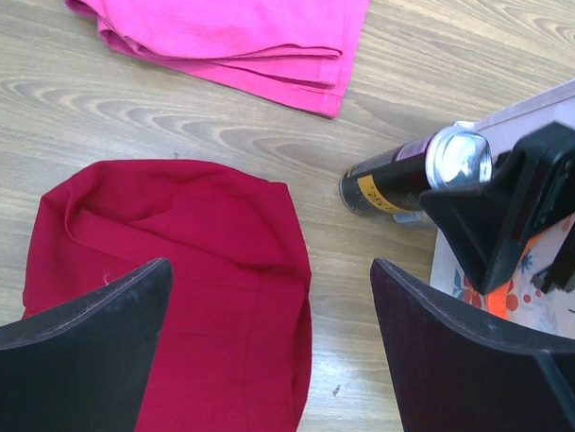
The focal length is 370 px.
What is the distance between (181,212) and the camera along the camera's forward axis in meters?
0.32

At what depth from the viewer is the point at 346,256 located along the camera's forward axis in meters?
0.39

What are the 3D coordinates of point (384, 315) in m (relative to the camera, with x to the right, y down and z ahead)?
(0.035, 0.035, 0.132)

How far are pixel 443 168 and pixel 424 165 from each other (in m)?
0.01

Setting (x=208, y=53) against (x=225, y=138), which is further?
(x=225, y=138)

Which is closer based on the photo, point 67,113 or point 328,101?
point 67,113

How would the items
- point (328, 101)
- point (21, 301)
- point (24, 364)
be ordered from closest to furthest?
point (24, 364) < point (21, 301) < point (328, 101)

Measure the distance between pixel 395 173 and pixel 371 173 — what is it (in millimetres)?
36

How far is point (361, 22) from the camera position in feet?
1.26

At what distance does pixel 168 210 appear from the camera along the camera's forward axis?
1.044ft

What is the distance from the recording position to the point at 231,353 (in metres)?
0.31

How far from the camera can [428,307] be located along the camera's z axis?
9.2 centimetres

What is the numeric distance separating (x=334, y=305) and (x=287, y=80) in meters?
0.23

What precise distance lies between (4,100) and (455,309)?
387mm

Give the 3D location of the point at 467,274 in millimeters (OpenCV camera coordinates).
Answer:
(107, 35, 218)

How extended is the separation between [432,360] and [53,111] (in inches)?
14.35

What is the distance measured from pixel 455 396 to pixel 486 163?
0.22 metres

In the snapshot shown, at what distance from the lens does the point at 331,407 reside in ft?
1.22

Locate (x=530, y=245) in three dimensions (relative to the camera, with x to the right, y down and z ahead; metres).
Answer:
(0.187, 0.023, 0.283)

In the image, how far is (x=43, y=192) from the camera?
1.052ft

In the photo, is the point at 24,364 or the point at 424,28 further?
the point at 424,28

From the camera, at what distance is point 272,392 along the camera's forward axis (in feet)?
1.05

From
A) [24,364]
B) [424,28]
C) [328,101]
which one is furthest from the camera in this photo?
[424,28]
